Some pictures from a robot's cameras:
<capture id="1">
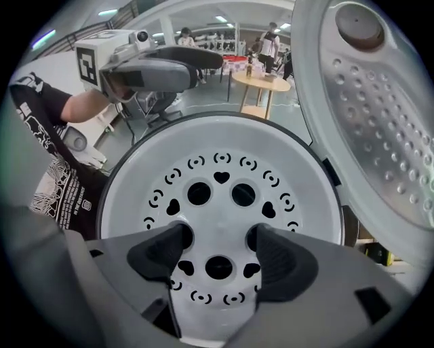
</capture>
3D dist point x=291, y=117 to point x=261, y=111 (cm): 100
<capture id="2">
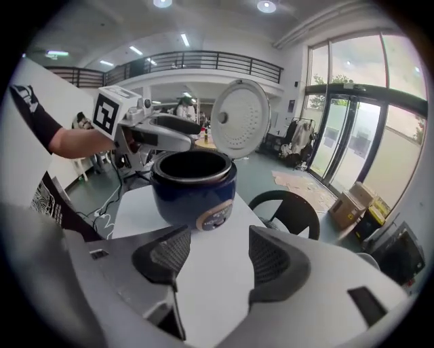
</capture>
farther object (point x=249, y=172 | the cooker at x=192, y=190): point x=249, y=172
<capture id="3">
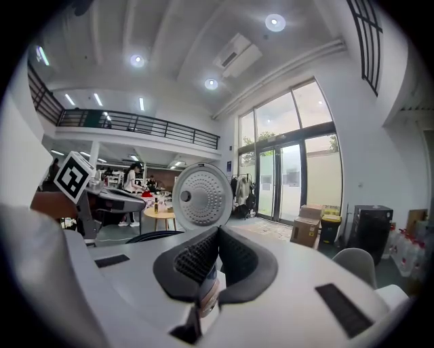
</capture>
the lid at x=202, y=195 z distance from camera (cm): 38
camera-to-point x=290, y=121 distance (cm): 281
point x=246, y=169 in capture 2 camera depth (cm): 255
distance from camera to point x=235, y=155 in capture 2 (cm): 36
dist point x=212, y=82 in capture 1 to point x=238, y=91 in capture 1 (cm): 99
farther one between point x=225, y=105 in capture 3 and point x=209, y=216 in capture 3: point x=225, y=105 in capture 3
